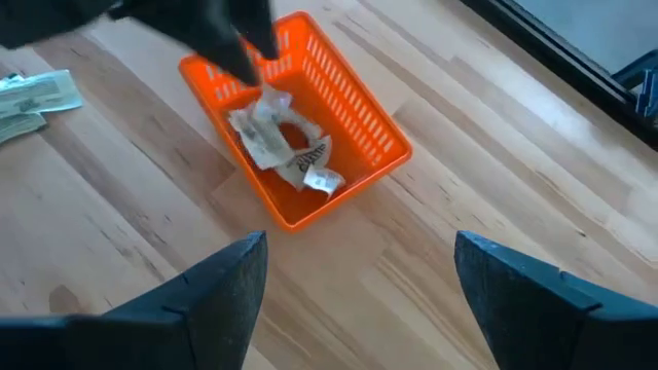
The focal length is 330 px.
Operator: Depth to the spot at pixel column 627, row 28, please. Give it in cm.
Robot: 39.1
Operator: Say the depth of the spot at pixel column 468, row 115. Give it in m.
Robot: 0.336
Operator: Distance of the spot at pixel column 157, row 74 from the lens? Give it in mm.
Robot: 297
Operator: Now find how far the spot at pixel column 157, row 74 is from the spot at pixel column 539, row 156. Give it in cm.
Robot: 37.3
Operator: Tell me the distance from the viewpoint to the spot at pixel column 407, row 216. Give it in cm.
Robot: 29.3
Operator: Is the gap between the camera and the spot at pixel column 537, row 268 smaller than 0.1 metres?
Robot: Yep.
